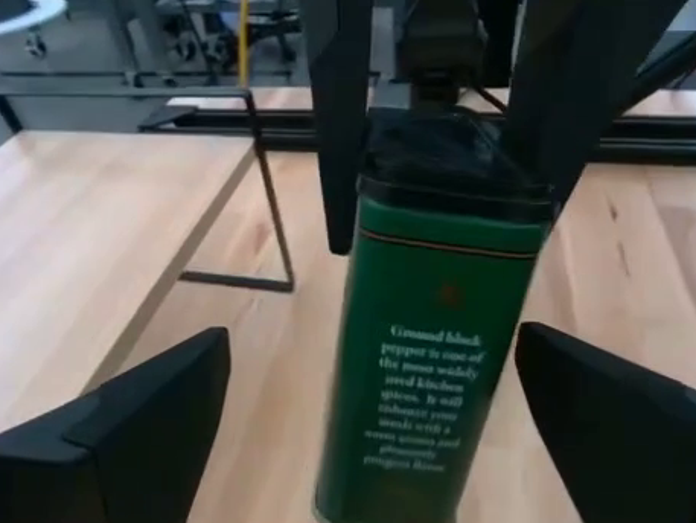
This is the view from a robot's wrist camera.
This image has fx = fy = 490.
Does the camera see the spot at (108, 412) from a shorter distance than the spot at (390, 427)?
Answer: Yes.
Does the camera see the spot at (58, 189) from a shorter distance than the spot at (43, 247)?
Answer: No.
Give me the range from the camera to the spot at (456, 281). Reply in plain English.
Answer: The camera sees the spot at (456, 281) at a depth of 83 mm.
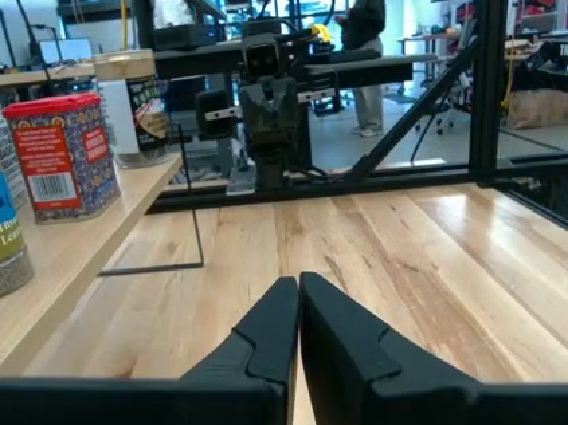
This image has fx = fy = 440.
Does the camera see the spot at (349, 215) from a shorter distance than the spot at (32, 106)?
Answer: No.
Does the camera see the spot at (449, 322) from a shorter distance than the spot at (167, 305)?
Answer: Yes.
Give me the range from the camera to the spot at (118, 351). Reply in plain English.
Answer: The camera sees the spot at (118, 351) at a depth of 388 mm.
